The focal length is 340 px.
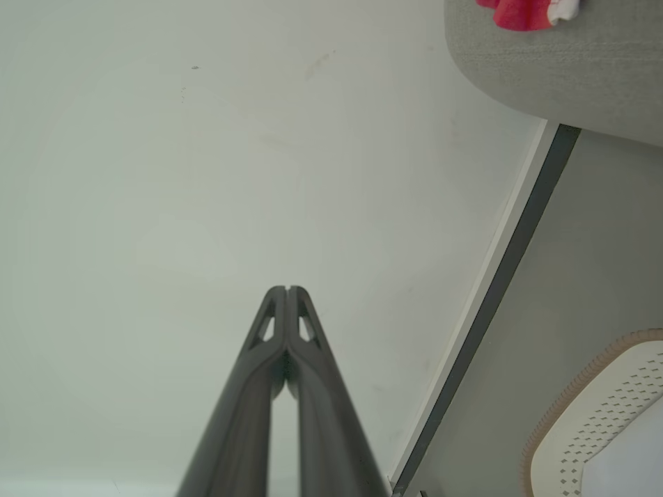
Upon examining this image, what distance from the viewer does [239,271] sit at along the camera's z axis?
1.966 ft

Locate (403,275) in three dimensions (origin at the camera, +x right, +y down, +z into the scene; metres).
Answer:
(0.134, 0.053, 0.658)

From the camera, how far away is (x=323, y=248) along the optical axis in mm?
606

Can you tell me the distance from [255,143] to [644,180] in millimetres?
544

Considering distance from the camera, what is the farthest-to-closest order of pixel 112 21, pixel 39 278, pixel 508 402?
1. pixel 508 402
2. pixel 39 278
3. pixel 112 21

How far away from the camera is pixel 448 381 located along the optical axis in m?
0.795

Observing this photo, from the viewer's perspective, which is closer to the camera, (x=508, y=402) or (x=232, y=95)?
(x=232, y=95)

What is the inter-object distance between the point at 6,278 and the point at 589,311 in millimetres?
979

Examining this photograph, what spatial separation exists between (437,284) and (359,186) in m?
0.258

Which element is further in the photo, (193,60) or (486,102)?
(486,102)

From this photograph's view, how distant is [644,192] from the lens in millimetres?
495

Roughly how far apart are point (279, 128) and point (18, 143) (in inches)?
15.36

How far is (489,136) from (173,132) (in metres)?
0.487

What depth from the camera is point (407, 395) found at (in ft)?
2.645

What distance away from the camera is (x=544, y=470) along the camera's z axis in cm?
42.9

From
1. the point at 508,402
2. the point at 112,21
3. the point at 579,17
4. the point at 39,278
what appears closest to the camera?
the point at 579,17

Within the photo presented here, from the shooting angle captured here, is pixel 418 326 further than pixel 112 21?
Yes

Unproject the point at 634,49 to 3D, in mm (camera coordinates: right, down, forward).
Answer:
(154, -102, 188)

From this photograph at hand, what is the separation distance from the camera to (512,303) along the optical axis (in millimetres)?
707

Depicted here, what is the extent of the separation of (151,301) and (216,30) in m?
0.456

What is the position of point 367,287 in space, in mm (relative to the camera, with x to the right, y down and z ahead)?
(67, 76, 658)

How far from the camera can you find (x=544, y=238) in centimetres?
65.2

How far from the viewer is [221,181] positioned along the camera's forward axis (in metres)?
0.528
